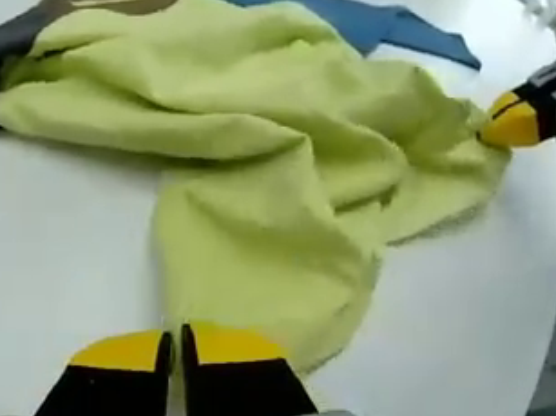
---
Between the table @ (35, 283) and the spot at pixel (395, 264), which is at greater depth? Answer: the spot at pixel (395, 264)
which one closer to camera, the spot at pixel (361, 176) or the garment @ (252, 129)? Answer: the garment @ (252, 129)
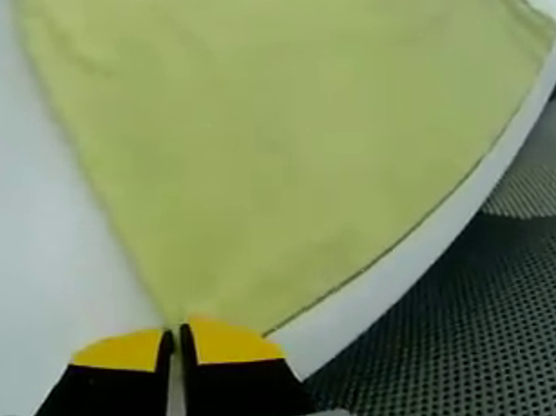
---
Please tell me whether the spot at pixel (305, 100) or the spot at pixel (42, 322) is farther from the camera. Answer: the spot at pixel (305, 100)
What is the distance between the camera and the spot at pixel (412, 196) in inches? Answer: around 6 inches
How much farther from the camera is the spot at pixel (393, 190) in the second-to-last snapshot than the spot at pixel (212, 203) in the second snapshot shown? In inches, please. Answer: 4 inches
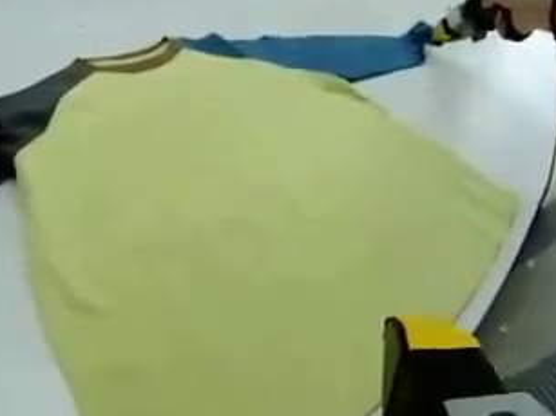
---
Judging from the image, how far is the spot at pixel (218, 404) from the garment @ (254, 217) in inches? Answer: around 5 inches
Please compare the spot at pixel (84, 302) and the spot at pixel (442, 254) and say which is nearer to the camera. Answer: the spot at pixel (84, 302)
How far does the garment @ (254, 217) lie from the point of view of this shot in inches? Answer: around 10 inches
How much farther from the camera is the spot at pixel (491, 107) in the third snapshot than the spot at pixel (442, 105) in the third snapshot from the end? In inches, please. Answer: 10 inches
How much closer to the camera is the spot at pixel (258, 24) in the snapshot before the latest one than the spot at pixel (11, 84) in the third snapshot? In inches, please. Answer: 7 inches
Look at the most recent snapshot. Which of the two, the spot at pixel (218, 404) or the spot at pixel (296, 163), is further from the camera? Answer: the spot at pixel (296, 163)
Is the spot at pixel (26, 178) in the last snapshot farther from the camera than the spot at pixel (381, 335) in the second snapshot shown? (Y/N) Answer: Y
